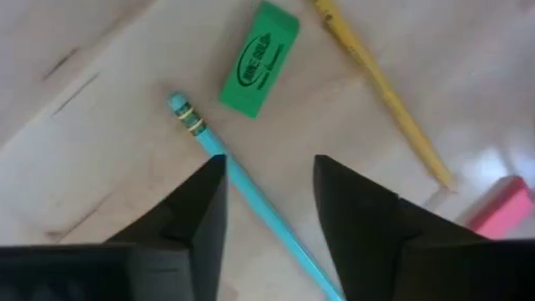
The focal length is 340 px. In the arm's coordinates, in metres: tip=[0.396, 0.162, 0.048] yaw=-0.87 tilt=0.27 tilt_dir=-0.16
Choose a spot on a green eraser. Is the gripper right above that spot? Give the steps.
Green eraser: pixel (258, 73)
Where the gripper would land: (244, 129)
Gap right in the image ≈ 0.006 m
Gap up in the image ≈ 0.027 m
Image right, in the arm's axes = (cos(yaw), sin(yaw)) = (cos(-0.87), sin(-0.87)) = (0.645, -0.764)
Image up, in the arm's axes = (-sin(yaw), cos(yaw)) = (0.764, 0.645)
Move = gap right × image right + gap up × image up = 0.006 × (0.645, -0.764) + 0.027 × (0.764, 0.645) = (0.024, 0.013) m
Target = tip + move = (0.396, 0.162) + (0.024, 0.013) = (0.420, 0.175) m
Length of the move = √(0.024² + 0.013²) = 0.027 m
Lined up (within 0.02 m)? 0.027 ≥ 0.02, so no
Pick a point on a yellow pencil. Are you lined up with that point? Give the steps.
Yellow pencil: pixel (357, 50)
Where the gripper would land: (244, 129)
Gap right in the image ≈ 0.056 m
Gap up in the image ≈ 0.037 m
Image right, in the arm's axes = (cos(yaw), sin(yaw)) = (cos(-0.87), sin(-0.87)) = (0.645, -0.764)
Image up, in the arm's axes = (-sin(yaw), cos(yaw)) = (0.764, 0.645)
Move = gap right × image right + gap up × image up = 0.056 × (0.645, -0.764) + 0.037 × (0.764, 0.645) = (0.064, -0.019) m
Target = tip + move = (0.396, 0.162) + (0.064, -0.019) = (0.460, 0.143) m
Length of the move = √(0.064² + (-0.019)²) = 0.067 m
Lined up (within 0.02 m)? 0.067 ≥ 0.02, so no
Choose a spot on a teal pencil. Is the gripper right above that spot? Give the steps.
Teal pencil: pixel (248, 190)
Where the gripper would land: (244, 129)
Gap right in the image ≈ 0.002 m
Gap up in the image ≈ -0.030 m
Image right, in the arm's axes = (cos(yaw), sin(yaw)) = (cos(-0.87), sin(-0.87)) = (0.645, -0.764)
Image up, in the arm's axes = (-sin(yaw), cos(yaw)) = (0.764, 0.645)
Move = gap right × image right + gap up × image up = 0.002 × (0.645, -0.764) + (-0.030) × (0.764, 0.645) = (-0.022, -0.021) m
Target = tip + move = (0.396, 0.162) + (-0.022, -0.021) = (0.374, 0.141) m
Length of the move = √((-0.022)² + (-0.021)²) = 0.030 m
Lined up (within 0.02 m)? 0.030 ≥ 0.02, so no
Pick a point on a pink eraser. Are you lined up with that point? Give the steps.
Pink eraser: pixel (498, 207)
Where the gripper would land: (244, 129)
Gap right in the image ≈ 0.159 m
Gap up in the image ≈ -0.057 m
Image right, in the arm's axes = (cos(yaw), sin(yaw)) = (cos(-0.87), sin(-0.87)) = (0.645, -0.764)
Image up, in the arm's axes = (-sin(yaw), cos(yaw)) = (0.764, 0.645)
Move = gap right × image right + gap up × image up = 0.159 × (0.645, -0.764) + (-0.057) × (0.764, 0.645) = (0.059, -0.158) m
Target = tip + move = (0.396, 0.162) + (0.059, -0.158) = (0.455, 0.004) m
Length of the move = √(0.059² + (-0.158)²) = 0.169 m
Lined up (within 0.02 m)? 0.169 ≥ 0.02, so no
